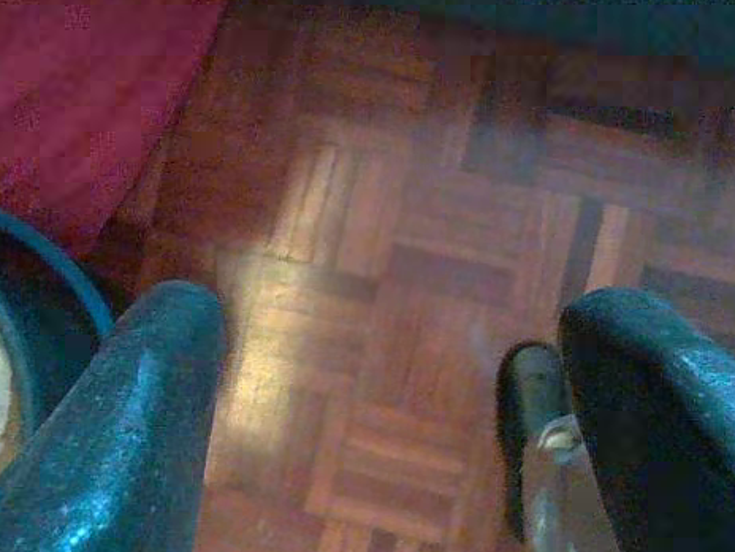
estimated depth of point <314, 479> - 65.2 cm.
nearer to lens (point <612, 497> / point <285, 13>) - Point <612, 497>.
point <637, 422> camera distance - 7.8 cm.
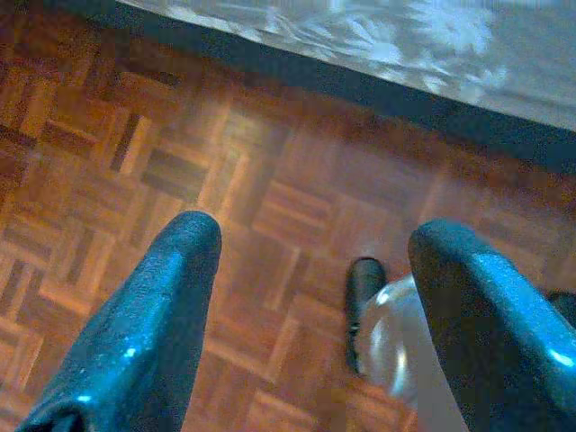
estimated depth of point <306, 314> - 69.2 cm.
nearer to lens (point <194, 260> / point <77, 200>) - Point <194, 260>.
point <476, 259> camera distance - 7.4 cm.
